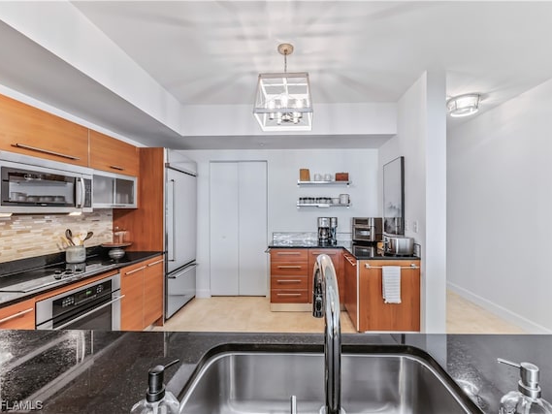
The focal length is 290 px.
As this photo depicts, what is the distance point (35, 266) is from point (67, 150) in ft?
3.28

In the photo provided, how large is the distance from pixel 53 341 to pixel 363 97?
138 inches

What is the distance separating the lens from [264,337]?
1045 millimetres

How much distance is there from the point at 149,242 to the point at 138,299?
729mm

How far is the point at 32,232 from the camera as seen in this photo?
8.23 ft

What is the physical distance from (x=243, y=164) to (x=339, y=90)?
2015 mm

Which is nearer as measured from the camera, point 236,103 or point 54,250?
point 54,250

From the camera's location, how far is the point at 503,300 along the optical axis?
11.1 ft

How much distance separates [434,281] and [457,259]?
2.06 m

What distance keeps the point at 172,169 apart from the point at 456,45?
3.16 m

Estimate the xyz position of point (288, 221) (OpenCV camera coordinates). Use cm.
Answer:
(21, 23, 462)

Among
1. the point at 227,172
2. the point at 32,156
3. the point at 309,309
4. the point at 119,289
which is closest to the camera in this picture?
the point at 32,156

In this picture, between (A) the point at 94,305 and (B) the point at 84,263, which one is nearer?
(A) the point at 94,305

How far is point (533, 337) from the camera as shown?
993 mm

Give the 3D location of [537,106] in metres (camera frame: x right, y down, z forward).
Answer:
(2.76, -1.06, 2.91)

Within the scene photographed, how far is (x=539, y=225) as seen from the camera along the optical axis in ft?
9.50

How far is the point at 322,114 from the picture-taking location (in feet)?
12.1

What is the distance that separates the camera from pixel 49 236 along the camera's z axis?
8.78 feet

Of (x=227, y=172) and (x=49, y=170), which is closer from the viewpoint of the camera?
(x=49, y=170)

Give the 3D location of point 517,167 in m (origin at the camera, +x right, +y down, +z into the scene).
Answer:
(2.76, -0.45, 3.18)

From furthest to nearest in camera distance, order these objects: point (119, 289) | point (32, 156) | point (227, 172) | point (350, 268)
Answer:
point (227, 172) > point (350, 268) > point (119, 289) > point (32, 156)

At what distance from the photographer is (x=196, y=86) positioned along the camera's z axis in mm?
3159

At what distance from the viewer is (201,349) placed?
96cm
